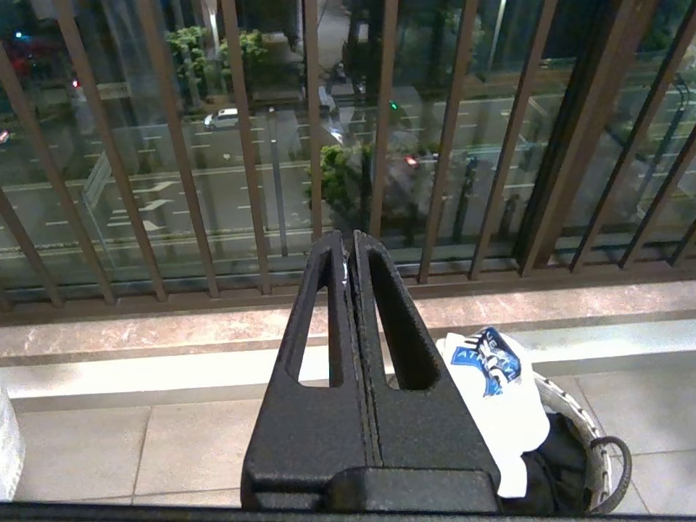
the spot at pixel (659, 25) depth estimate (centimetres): 86.1
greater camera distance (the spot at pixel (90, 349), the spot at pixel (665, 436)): spot at pixel (665, 436)
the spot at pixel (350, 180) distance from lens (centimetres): 97.9
